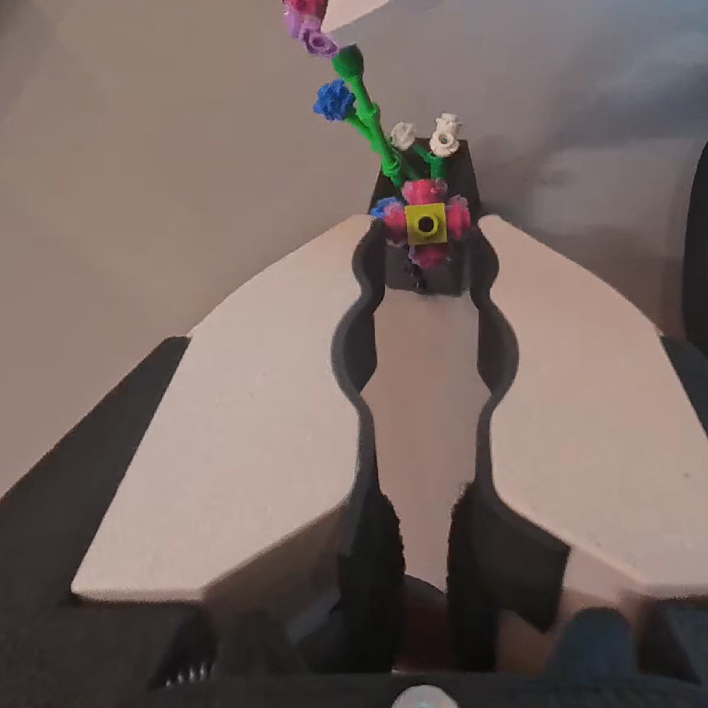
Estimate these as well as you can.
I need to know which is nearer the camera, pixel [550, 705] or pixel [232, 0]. pixel [550, 705]
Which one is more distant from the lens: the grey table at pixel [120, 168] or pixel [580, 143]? the grey table at pixel [120, 168]
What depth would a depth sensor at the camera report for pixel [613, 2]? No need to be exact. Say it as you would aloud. twenty-three centimetres
